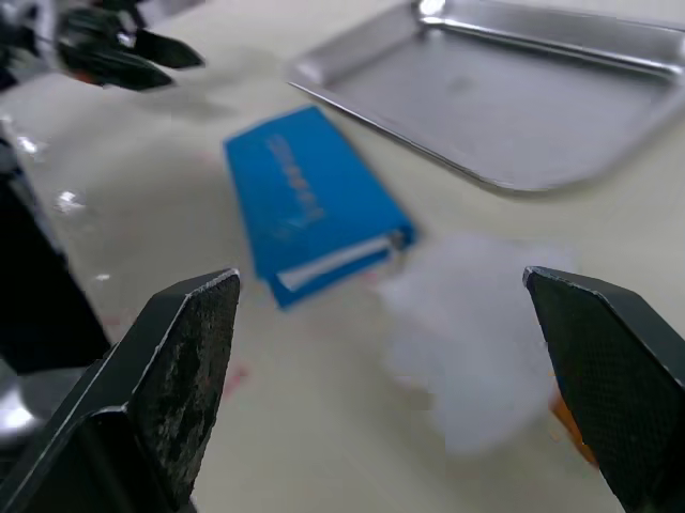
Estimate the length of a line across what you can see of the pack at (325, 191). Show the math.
True span ≈ 8.3 cm
Opposite edges: (244, 228), (371, 172)
Span in pixels = √((371 − 244)² + (228 − 172)²) = 139 px
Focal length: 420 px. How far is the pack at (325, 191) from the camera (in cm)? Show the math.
Distance = focal length × true span / span in pixels = 420 × 8.3 / 139 = 25.1 cm
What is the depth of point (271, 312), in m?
0.222
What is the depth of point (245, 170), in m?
0.285
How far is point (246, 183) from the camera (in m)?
0.275
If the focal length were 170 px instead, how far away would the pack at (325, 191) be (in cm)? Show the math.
Distance = focal length × true span / span in pixels = 170 × 8.3 / 139 = 10.2 cm
